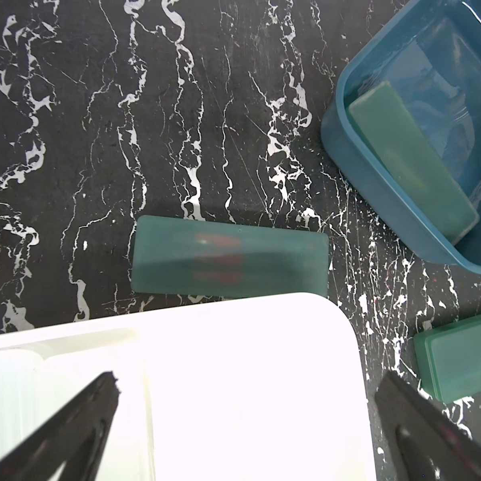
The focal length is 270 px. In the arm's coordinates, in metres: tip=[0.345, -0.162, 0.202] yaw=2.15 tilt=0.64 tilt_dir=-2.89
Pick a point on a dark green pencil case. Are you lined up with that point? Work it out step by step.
Dark green pencil case: pixel (229, 260)
Going straight down, the gripper lands at: (206, 311)
Offset right in the picture ≈ 0.020 m
Offset up in the picture ≈ 0.048 m
Picture right, in the arm's axes = (cos(yaw), sin(yaw)) = (cos(2.15), sin(2.15)) = (-0.547, 0.837)
Picture up, in the arm's axes = (-sin(yaw), cos(yaw)) = (-0.837, -0.547)
Move = offset right · picture right + offset up · picture up = 0.020 · (-0.547, 0.837) + 0.048 · (-0.837, -0.547) = (-0.051, -0.010) m
Target = tip + move = (0.345, -0.162) + (-0.051, -0.010) = (0.294, -0.172) m
Distance to move = √((-0.051)² + (-0.010)²) = 0.052 m
Lined up (within 0.02 m)? 0.052 ≥ 0.02, so no
